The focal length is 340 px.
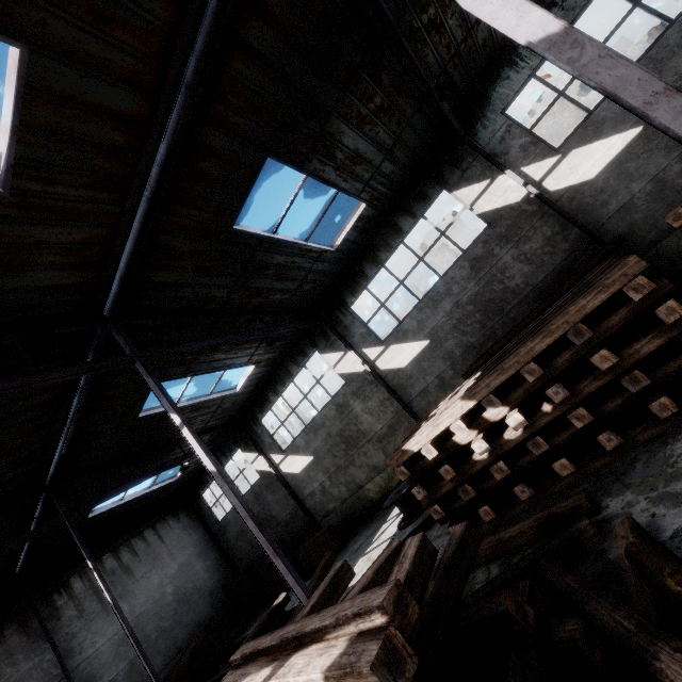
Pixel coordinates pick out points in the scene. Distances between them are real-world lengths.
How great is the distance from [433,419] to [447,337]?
5863 mm

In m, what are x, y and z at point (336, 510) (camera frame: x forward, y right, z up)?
(15.96, -0.22, -7.96)

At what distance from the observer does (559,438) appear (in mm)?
5375

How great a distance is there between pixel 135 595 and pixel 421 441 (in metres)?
19.3

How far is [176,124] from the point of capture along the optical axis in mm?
5805

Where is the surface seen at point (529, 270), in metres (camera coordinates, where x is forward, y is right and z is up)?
(10.52, 5.80, 2.19)

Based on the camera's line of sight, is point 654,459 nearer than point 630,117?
Yes

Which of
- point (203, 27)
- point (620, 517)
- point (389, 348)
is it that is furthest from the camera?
point (389, 348)

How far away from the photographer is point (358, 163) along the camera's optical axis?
9.55m

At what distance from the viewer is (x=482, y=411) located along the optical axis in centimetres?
635

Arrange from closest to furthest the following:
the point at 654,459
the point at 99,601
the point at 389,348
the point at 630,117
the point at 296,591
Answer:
1. the point at 654,459
2. the point at 296,591
3. the point at 630,117
4. the point at 389,348
5. the point at 99,601

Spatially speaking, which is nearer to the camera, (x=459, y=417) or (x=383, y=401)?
(x=459, y=417)

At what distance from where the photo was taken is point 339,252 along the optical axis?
40.5 ft

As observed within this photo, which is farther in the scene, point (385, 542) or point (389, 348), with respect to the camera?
point (389, 348)

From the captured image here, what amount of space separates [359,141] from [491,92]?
4797 millimetres

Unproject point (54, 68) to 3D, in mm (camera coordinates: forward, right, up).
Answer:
(4316, -3622, 3446)

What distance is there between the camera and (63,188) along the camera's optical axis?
539cm

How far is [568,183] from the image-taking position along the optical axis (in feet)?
31.8

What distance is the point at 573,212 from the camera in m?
9.75

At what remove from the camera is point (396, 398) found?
13180mm

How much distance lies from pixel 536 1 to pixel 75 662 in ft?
94.5

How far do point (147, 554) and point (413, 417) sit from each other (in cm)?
1696

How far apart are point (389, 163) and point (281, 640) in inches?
437
